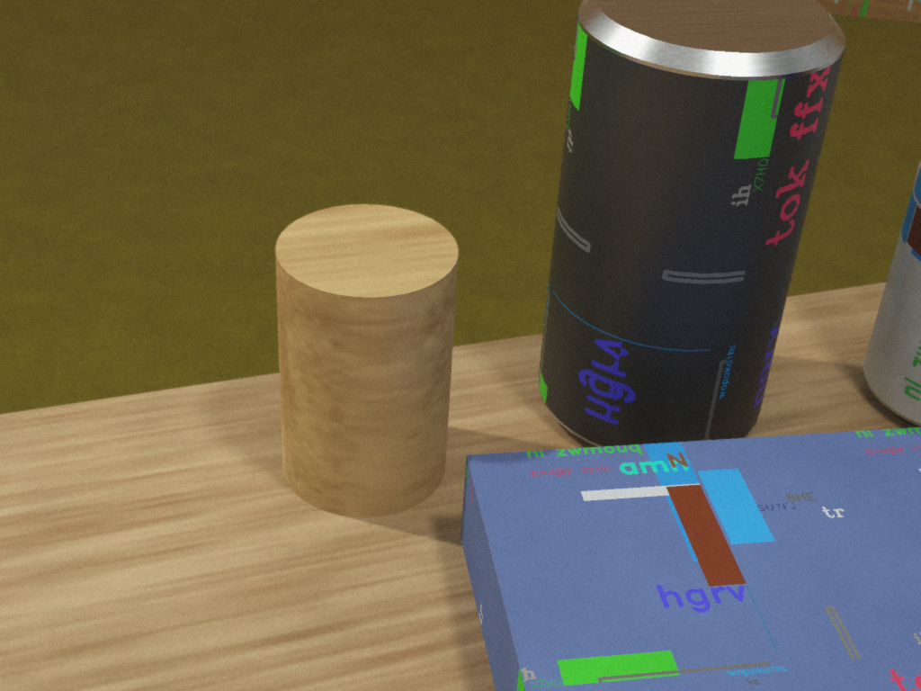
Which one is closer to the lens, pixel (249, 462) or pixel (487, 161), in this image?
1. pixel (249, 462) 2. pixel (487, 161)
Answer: 1.
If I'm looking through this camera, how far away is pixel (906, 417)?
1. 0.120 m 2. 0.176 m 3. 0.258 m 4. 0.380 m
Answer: 4.
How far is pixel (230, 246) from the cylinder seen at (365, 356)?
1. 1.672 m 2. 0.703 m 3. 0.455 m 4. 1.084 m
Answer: 1.
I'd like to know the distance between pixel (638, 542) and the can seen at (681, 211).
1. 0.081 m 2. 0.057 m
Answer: 1.
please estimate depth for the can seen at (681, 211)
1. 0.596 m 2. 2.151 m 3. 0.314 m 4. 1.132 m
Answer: 3.
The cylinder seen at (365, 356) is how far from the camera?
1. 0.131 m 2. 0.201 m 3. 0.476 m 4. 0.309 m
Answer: 4.
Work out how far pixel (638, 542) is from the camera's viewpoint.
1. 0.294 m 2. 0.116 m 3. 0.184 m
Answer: 1.
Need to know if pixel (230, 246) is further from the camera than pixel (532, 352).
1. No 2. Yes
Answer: 2.
